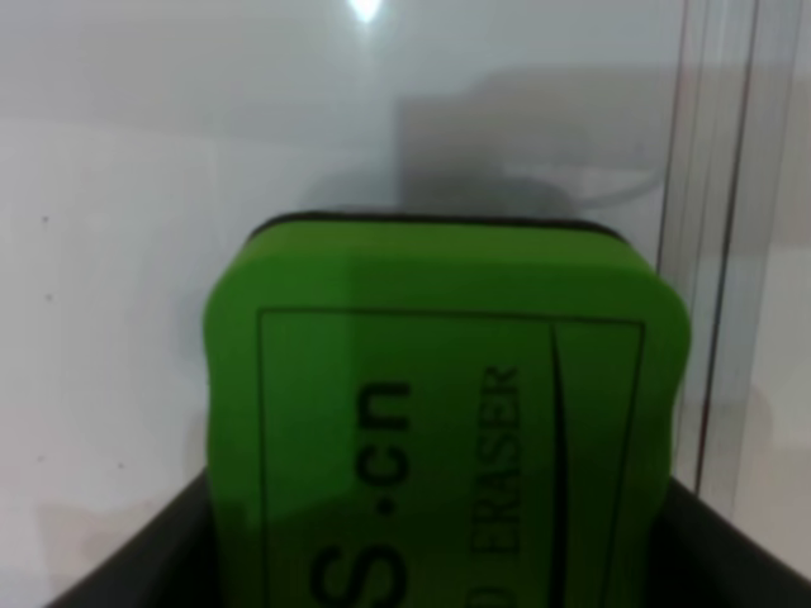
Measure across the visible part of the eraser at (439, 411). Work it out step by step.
Real span ≈ 5.5 cm
Edge pixels: (209, 411), (672, 411)
Span in the image = 672 - 209 = 463 px
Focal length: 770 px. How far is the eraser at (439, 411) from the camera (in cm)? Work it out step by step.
Distance = focal length * real span / span in the image = 770 * 5.5 / 463 = 9.1 cm
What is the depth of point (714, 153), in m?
0.140
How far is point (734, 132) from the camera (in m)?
0.139
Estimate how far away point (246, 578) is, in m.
0.098
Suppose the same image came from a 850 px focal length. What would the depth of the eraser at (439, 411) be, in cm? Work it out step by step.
Distance = focal length * real span / span in the image = 850 * 5.5 / 463 = 10.1 cm
